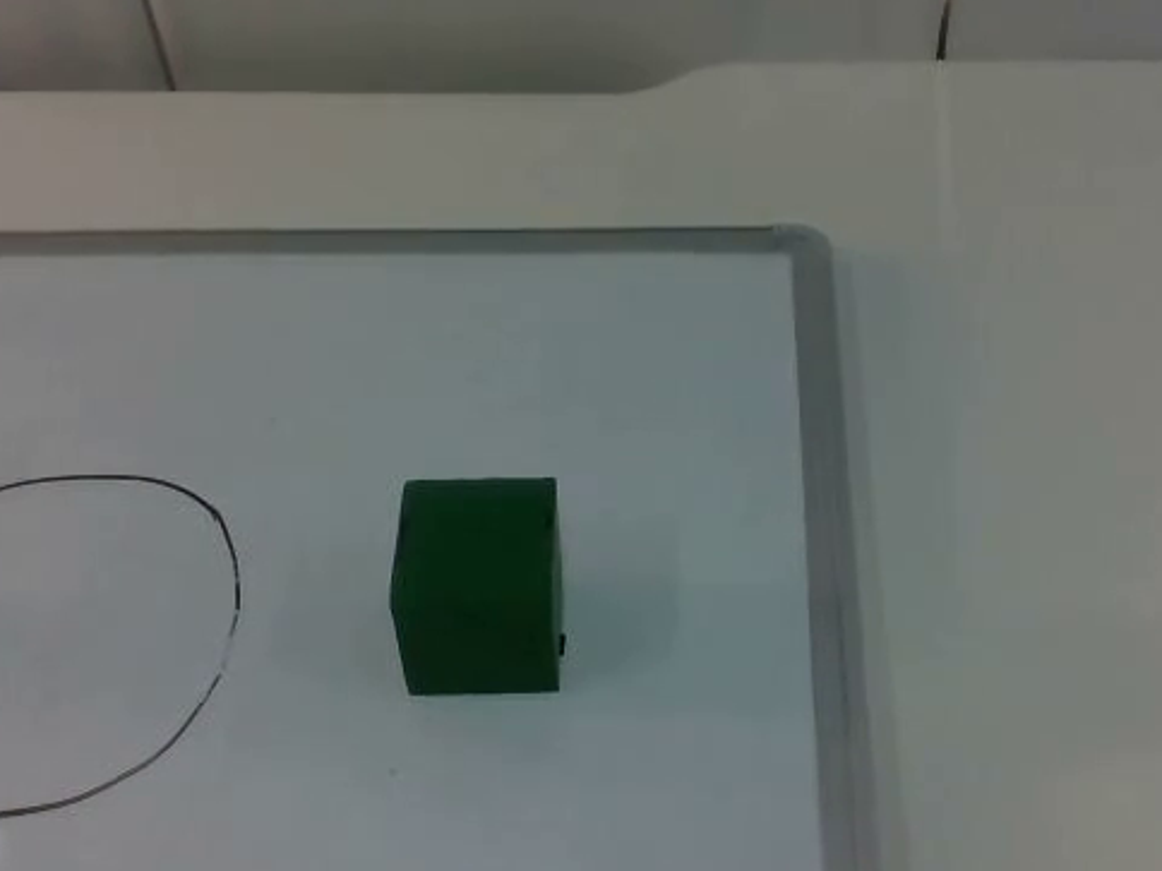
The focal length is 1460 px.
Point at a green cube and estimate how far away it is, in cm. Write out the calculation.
Position in the image: (476, 598)
Edges: (474, 479), (478, 691)
Size in pixels = √((478 − 474)² + (691 − 479)²) = 212 px
Physical size ≈ 6.8 cm
Depth = focal length × physical size ÷ size in pixels = 1460 × 6.8 ÷ 212 = 46.8 cm
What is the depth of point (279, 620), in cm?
49.9
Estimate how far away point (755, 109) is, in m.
0.702
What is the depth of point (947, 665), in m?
0.478
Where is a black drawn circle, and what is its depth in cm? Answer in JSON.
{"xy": [92, 478], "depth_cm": 54.9}
